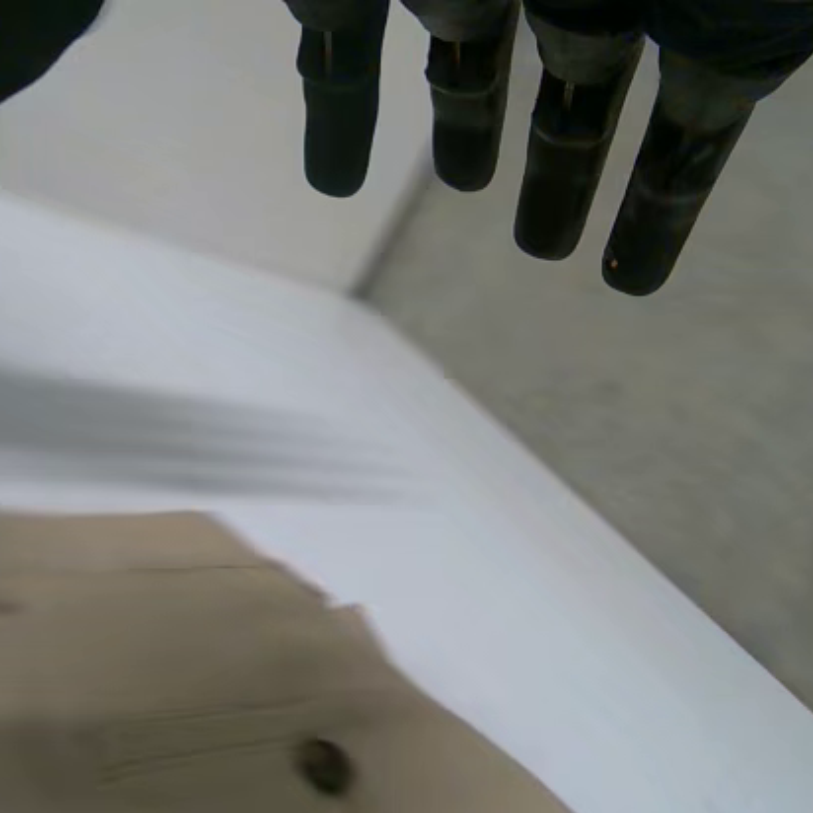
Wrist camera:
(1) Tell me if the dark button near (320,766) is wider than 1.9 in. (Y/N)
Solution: N.
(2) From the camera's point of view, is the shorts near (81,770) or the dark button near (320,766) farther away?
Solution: My answer is the dark button.
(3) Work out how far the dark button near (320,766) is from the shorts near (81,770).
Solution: ~0.093 m
